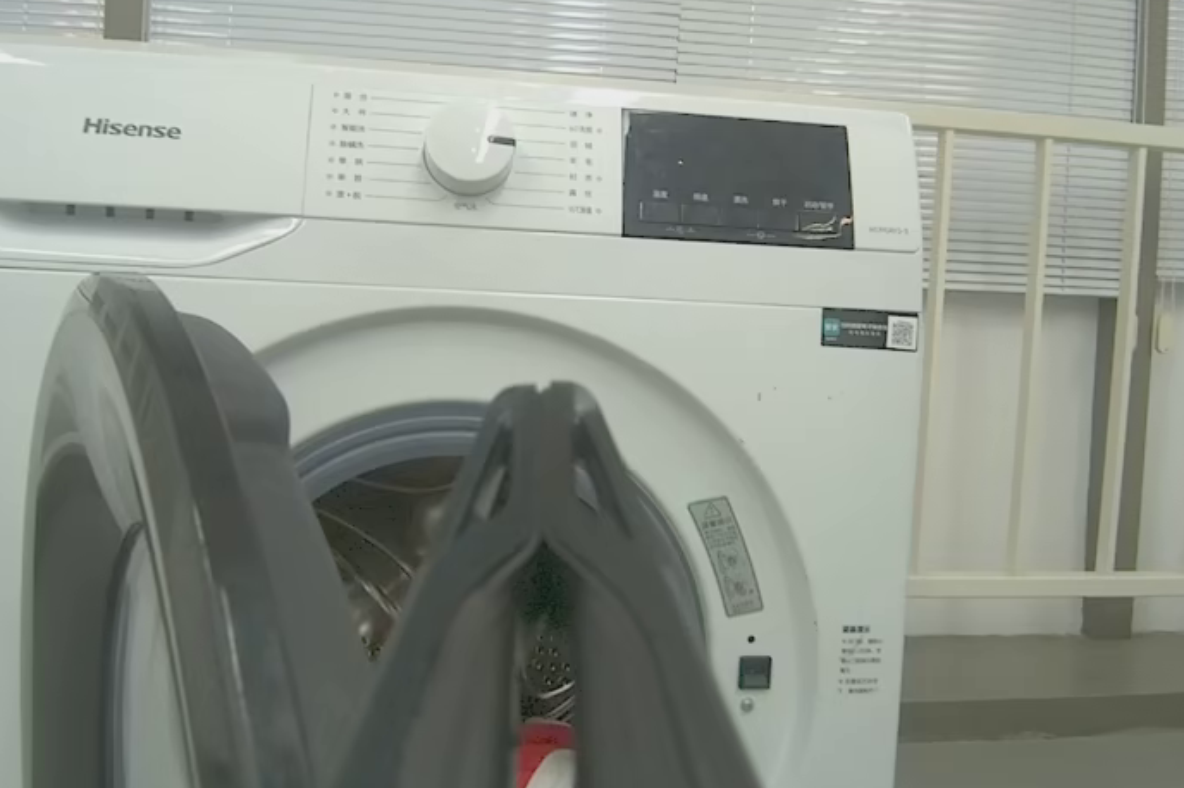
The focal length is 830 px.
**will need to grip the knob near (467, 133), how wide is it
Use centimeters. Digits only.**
5.2

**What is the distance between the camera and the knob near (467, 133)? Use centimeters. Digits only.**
48.1

